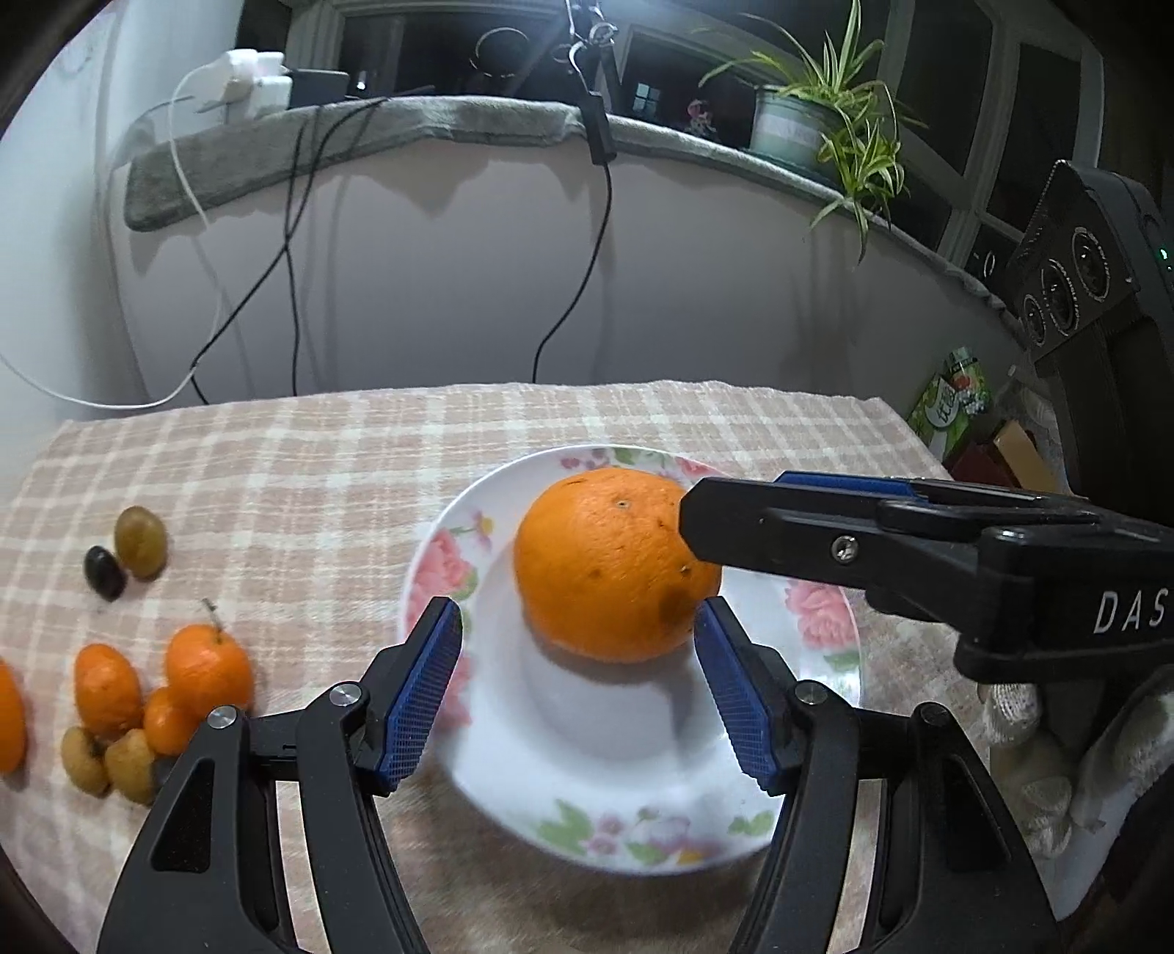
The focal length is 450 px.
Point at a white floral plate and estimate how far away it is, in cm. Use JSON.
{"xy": [624, 770], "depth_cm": 13.5}
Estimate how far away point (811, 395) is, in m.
0.387
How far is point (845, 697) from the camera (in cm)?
14.1
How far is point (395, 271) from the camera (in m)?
0.360
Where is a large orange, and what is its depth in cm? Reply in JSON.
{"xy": [613, 565], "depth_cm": 13.3}
